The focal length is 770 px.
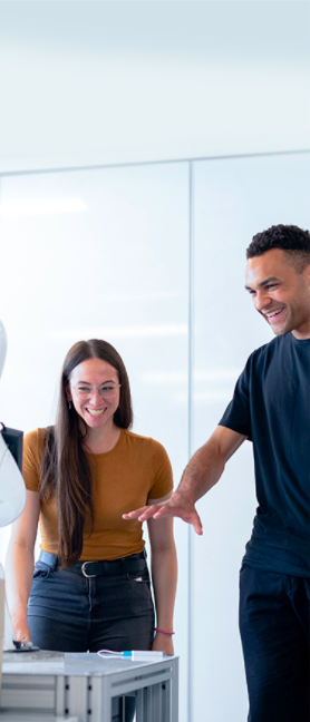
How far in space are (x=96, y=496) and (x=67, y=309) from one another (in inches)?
57.4

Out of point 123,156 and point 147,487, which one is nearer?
point 147,487

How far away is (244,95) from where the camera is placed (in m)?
3.00

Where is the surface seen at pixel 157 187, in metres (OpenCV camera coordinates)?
(0.01, -0.76, 3.39)

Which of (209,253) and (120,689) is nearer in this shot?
(120,689)

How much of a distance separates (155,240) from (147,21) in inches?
39.6

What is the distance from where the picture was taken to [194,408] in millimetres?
3230

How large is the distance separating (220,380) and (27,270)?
1.03m

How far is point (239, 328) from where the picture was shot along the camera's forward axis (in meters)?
3.21

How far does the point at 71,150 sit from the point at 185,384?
46.3 inches

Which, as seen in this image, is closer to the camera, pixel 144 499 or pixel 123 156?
pixel 144 499

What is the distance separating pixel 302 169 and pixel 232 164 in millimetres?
301

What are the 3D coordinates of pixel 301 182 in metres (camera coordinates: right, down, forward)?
(0.61, -0.74, 3.21)

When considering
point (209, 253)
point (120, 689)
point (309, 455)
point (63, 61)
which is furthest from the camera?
point (209, 253)

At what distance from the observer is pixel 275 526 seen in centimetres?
193

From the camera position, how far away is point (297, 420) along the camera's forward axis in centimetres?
194

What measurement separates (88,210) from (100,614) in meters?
1.99

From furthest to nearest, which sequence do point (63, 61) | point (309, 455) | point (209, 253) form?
point (209, 253), point (63, 61), point (309, 455)

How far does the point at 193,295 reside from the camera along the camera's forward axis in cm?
328

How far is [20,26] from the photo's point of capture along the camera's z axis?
259 cm

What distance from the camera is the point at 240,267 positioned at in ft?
10.6

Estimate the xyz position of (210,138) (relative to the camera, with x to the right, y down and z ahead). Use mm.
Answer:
(237, -954, 3309)

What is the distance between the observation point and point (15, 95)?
3.04 m
